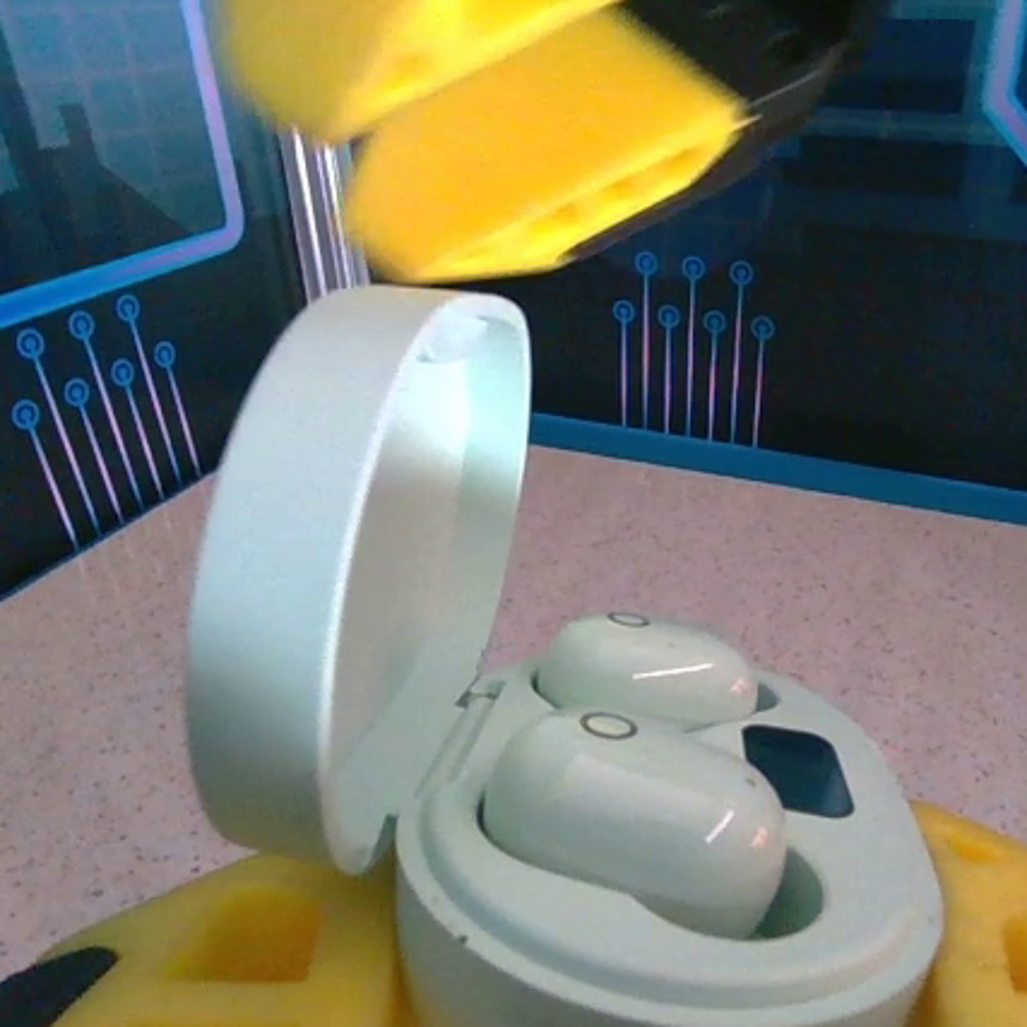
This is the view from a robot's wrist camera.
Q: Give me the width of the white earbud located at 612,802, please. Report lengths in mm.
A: 11 mm
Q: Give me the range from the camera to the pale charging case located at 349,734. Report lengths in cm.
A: 6.7 cm
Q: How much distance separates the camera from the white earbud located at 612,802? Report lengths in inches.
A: 2.3 in
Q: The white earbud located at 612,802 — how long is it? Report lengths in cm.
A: 2.0 cm
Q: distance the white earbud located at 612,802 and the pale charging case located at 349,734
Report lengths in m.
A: 0.021 m
